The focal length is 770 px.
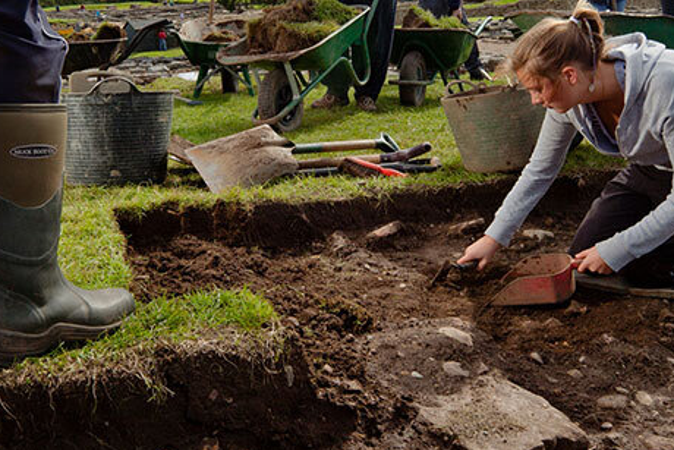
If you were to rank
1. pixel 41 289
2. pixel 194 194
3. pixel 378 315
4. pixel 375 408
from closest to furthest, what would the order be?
pixel 41 289
pixel 375 408
pixel 378 315
pixel 194 194

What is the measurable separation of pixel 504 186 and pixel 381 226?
0.86 metres

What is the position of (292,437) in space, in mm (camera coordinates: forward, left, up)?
(2382, 138, -633)

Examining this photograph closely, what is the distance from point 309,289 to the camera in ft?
11.3

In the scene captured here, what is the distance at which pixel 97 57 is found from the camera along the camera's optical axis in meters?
9.23

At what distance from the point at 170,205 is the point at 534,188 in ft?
6.37

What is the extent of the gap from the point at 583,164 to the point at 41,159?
3572 millimetres

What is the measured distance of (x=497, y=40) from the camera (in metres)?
17.6

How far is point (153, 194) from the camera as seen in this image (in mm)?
4413

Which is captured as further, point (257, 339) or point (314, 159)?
point (314, 159)

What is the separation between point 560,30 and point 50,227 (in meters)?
1.97

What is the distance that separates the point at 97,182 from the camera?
4816 millimetres

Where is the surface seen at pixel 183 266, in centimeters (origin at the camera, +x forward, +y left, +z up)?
(353, 70, -18)

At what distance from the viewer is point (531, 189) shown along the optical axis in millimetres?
3349

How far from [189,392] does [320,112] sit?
18.4 ft

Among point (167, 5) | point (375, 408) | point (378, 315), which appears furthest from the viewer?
point (167, 5)

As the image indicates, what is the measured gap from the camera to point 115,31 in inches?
385

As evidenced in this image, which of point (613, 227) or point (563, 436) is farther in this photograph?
point (613, 227)

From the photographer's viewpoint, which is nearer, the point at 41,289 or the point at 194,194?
the point at 41,289

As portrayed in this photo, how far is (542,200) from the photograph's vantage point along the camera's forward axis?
4595mm

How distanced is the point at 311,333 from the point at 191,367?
0.68 metres

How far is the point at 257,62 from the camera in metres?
6.33

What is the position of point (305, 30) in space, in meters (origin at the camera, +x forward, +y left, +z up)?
(6.41, 0.27, 1.65)
